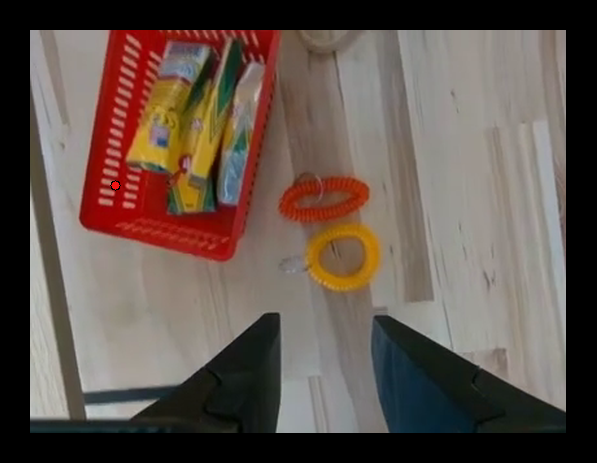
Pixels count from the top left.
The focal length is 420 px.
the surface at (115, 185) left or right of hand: Left.
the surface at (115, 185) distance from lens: 308 mm.
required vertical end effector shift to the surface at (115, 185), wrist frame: Up: 7 mm.
